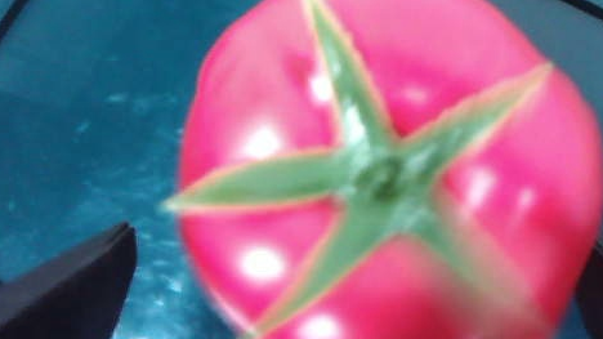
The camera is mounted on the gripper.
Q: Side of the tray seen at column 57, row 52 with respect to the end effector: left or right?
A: left
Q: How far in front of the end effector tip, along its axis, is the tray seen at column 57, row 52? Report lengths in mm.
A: ~50 millimetres
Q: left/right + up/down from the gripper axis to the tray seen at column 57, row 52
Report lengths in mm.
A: left 81 millimetres; up 26 millimetres
